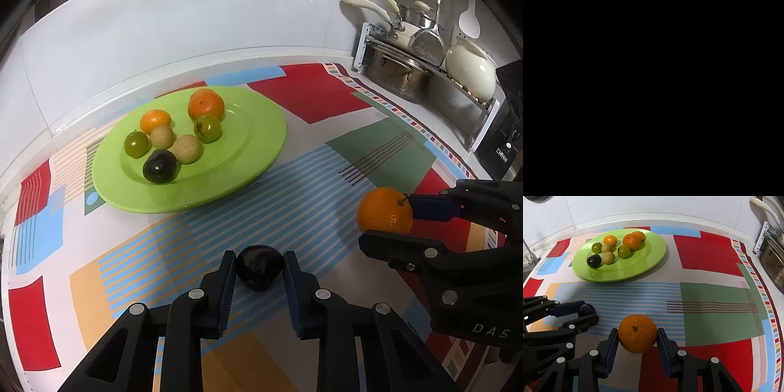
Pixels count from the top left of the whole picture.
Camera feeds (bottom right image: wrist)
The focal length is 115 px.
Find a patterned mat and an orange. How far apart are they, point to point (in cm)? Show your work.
Patterned mat: pixel (711, 261), depth ≈ 21.8 cm
Orange: pixel (637, 333), depth ≈ 10.0 cm
Gap across the image ≈ 20.9 cm
Depth gap = 21.8 - 10.0 = 11.8 cm
Total distance = √(gap across the image² + depth gap²) = √(20.9² + 11.8²) = 24.0 cm
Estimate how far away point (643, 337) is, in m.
0.10
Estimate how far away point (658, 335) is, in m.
0.10
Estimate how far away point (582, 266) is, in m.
0.22
